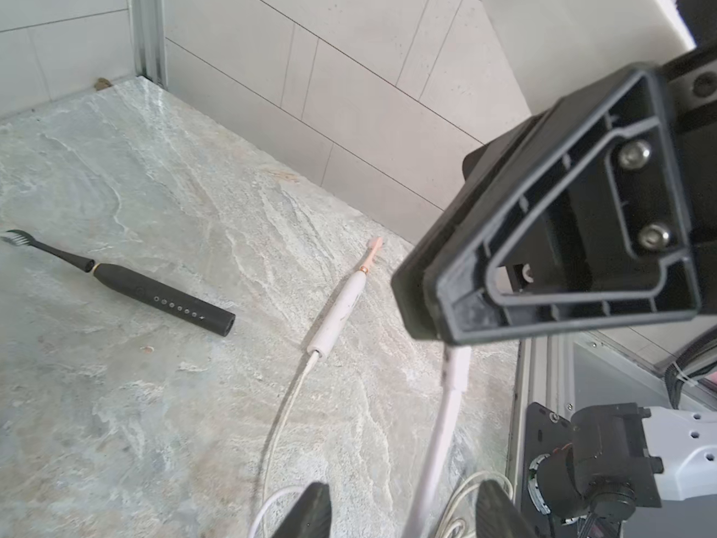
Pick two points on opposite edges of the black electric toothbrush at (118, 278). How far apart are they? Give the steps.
Actual size ≈ 22.7 cm
Edges: (7, 231), (232, 326)
Apparent size = √((232 − 7)² + (326 − 231)²) = 244 px
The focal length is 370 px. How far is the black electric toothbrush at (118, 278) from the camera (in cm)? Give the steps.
Depth = focal length × actual size ÷ apparent size = 370 × 22.7 ÷ 244 = 34.4 cm
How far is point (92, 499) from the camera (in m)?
0.274
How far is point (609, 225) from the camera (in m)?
0.105
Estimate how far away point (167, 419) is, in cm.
32.3
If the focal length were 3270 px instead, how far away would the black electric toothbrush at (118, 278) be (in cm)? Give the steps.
Depth = focal length × actual size ÷ apparent size = 3270 × 22.7 ÷ 244 = 304.2 cm
